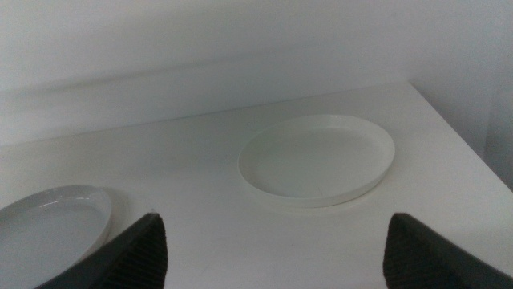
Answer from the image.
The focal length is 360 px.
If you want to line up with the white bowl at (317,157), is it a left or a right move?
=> right
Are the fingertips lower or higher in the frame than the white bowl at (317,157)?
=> lower
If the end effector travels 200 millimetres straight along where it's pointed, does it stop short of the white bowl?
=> yes
